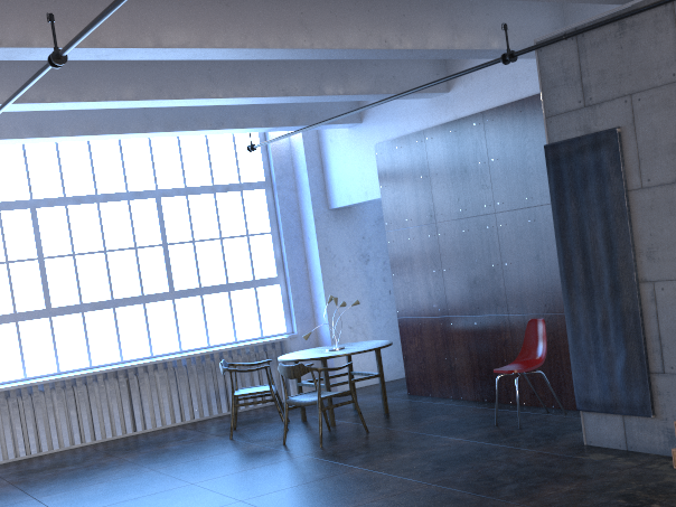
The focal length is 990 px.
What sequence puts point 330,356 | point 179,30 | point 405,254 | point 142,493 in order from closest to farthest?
point 179,30 → point 142,493 → point 330,356 → point 405,254

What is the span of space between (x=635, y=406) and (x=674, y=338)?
0.71m

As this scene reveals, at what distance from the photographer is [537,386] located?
33.1 ft

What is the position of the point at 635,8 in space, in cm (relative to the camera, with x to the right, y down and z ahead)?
(214, -177, 704)

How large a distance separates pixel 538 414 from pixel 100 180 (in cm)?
638

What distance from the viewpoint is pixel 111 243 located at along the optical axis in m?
12.9

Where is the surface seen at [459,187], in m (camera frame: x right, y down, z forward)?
(1.34, -0.73, 10.93)

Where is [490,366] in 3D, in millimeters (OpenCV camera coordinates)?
(1681, 1246, 10791)

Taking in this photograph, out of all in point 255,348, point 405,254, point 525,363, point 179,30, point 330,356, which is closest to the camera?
point 179,30

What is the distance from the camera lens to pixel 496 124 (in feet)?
33.6

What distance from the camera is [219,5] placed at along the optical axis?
7.60 metres

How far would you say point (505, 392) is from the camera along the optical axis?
1061cm

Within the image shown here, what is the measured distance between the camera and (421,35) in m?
8.42

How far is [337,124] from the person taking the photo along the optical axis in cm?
1255

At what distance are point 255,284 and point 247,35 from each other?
20.9 ft

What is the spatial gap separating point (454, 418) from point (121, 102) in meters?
4.49

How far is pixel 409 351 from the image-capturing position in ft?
40.2

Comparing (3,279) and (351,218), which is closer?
(3,279)

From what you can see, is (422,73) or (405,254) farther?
(405,254)

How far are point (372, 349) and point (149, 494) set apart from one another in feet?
10.1

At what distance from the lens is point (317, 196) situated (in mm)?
13679

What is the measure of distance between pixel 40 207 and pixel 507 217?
5.77m

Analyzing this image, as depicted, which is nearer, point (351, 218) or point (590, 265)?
point (590, 265)
